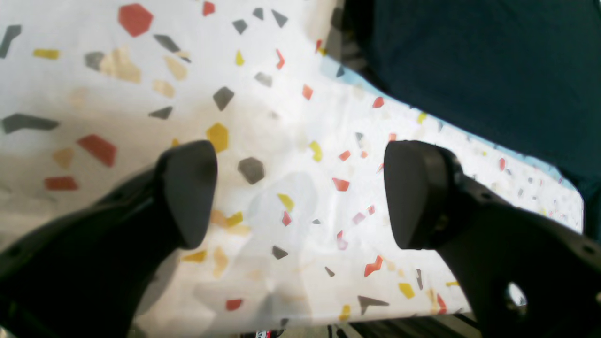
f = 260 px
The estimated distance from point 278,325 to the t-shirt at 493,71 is 27.9 centimeters.
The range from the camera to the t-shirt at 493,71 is 23.8 centimeters.
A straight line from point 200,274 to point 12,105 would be 10.0 centimeters long.
